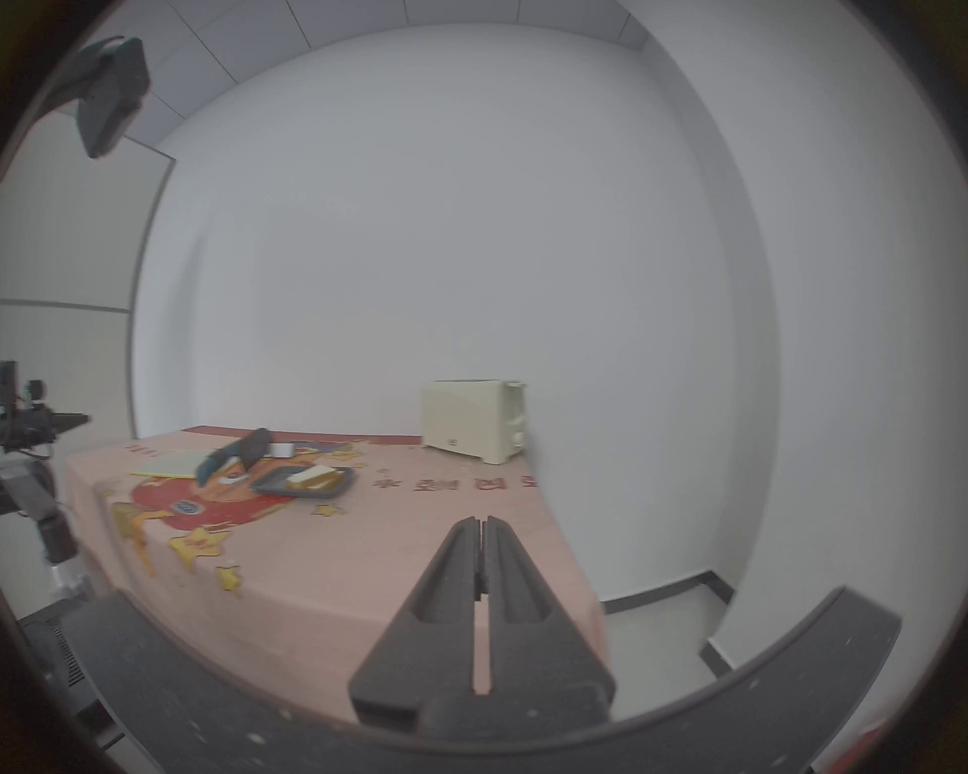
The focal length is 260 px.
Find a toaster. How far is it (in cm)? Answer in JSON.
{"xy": [475, 417], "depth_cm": 51.5}
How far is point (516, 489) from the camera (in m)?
0.386
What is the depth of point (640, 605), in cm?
78.8
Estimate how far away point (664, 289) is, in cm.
72.6
